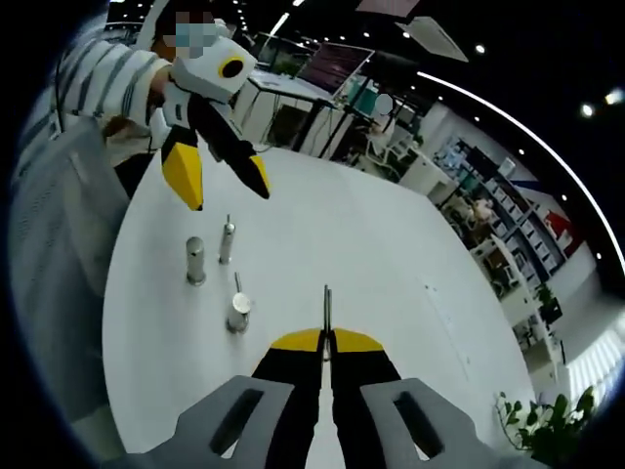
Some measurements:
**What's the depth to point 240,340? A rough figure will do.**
20 cm

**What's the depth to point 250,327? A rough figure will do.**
21 cm

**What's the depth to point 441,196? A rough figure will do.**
346 cm

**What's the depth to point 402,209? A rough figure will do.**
69 cm

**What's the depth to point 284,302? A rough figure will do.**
26 cm

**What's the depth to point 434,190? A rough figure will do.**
344 cm

